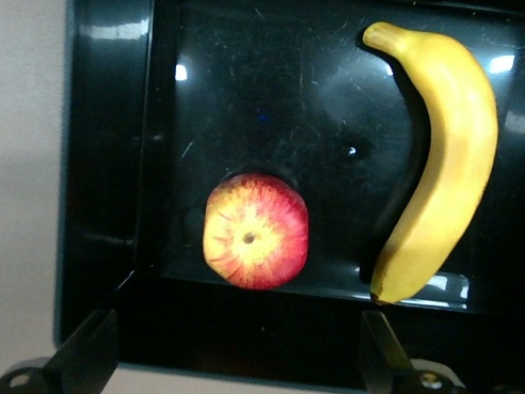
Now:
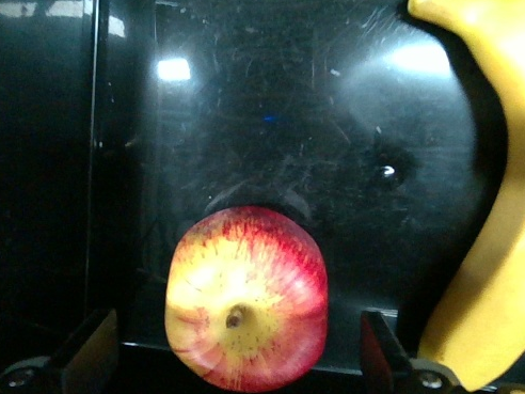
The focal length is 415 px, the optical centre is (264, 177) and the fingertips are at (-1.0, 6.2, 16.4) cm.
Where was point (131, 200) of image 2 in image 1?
[171, 171]
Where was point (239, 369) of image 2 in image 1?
[252, 272]
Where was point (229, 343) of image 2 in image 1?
[246, 254]
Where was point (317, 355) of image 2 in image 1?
[301, 263]
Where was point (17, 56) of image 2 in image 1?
[108, 67]
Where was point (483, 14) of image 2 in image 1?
[409, 46]
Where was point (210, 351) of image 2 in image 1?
[234, 260]
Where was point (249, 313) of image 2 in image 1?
[258, 235]
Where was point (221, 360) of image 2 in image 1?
[240, 265]
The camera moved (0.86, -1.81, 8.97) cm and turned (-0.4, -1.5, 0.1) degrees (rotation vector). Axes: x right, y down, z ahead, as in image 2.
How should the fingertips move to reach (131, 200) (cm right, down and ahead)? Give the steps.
Match in image 1: (171, 171)
Lens distortion: small
Corrected for the turn = (171, 171) rotated by (0.4, 1.5, -0.1) degrees = (182, 168)
Shift in x = 182 - 131 = 51 px
Pixels from centre = 182 - 264 = -82 px
Depth = (focal length · move right - pixels from centre · move ahead) / shift = (415 · 0.86 - (-82) · 8.97) / 51 = (356.9 - (-735.54)) / 51 = 1092.44 / 51 = 21.4 cm
Right of the camera = (x - centre x) · depth / focal length = (131 - 264) · 21.4 / 415 = -6.9 cm
Down from the camera = (y - centre y) · depth / focal length = (200 - 177) · 21.4 / 415 = 1.2 cm
From the fingertips = (right, down, depth) - fingertips = (-6.9, 1.2, 21.4) - (-1.0, 6.2, 16.4) = (-5.9, -5.0, 5.0) cm
Between the fingers? no
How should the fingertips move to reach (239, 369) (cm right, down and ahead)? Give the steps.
Match in image 1: (252, 272)
Lens distortion: small
Corrected for the turn = (252, 272) rotated by (0.4, 1.5, -0.1) degrees = (263, 269)
Shift in y = 269 - 369 = -100 px
Pixels from centre = 269 - 177 = 92 px
Depth = (focal length · move down - pixels from centre · move ahead) / shift = (415 · (-1.81) - 92 · 8.97) / (-100) = (-751.15 - 825.24) / (-100) = -1576.39 / (-100) = 15.8 cm
Right of the camera = (x - centre x) · depth / focal length = (239 - 264) · 15.8 / 415 = -1.0 cm
Down from the camera = (y - centre y) · depth / focal length = (369 - 177) · 15.8 / 415 = 7.3 cm
From the fingertips = (right, down, depth) - fingertips = (-1.0, 7.3, 15.8) - (-1.0, 6.2, 16.4) = (0.0, 1.1, -0.6) cm
Between the fingers? maybe
